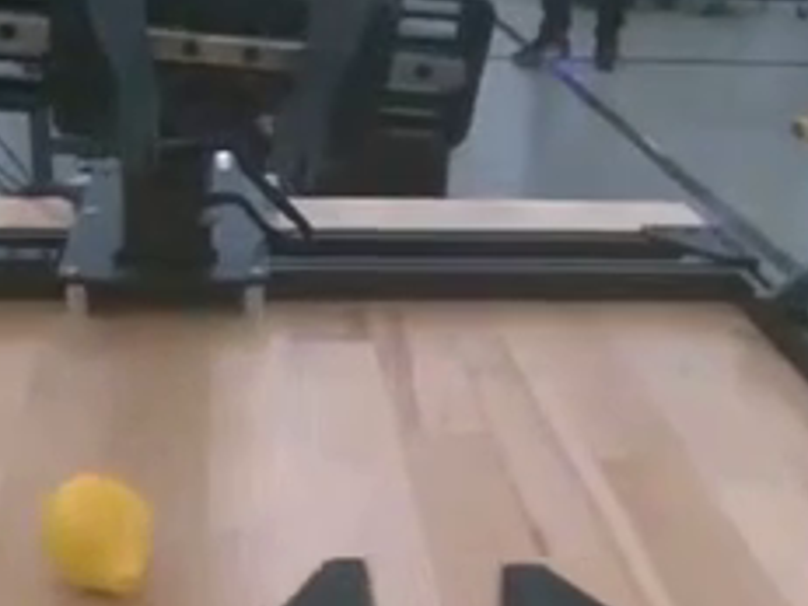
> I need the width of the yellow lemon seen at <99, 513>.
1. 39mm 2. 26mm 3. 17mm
1
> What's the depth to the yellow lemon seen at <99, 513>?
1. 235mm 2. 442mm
2
